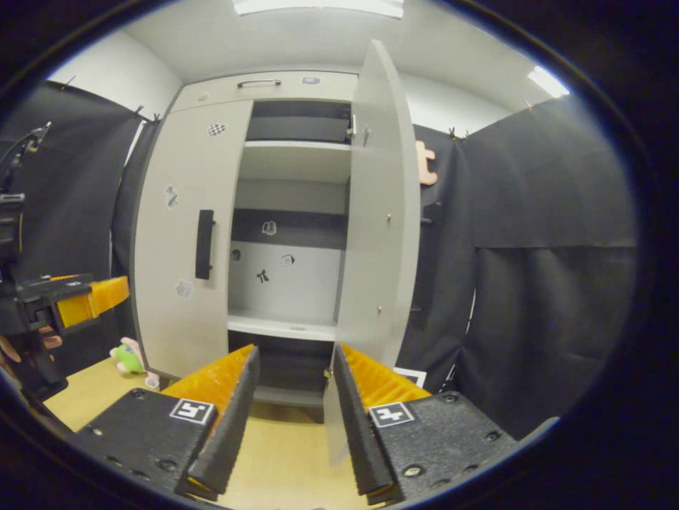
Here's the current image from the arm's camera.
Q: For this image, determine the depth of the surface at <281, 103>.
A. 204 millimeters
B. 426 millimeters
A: B.
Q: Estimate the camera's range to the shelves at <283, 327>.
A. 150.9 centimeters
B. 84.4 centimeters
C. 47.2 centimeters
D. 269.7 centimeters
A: C.
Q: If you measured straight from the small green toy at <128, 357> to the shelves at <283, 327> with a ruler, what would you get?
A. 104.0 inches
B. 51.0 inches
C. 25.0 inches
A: C.
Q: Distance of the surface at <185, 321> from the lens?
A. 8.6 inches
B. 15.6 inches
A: B.
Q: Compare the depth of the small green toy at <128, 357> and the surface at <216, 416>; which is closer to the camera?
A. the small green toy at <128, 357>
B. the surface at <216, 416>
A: B.
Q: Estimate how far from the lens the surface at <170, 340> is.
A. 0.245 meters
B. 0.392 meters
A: B.
